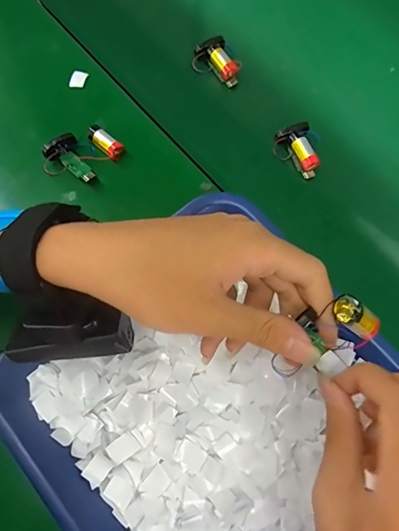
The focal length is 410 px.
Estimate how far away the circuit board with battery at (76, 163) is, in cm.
38.1
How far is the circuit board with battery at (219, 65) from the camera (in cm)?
41.5
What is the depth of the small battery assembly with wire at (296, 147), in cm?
38.4
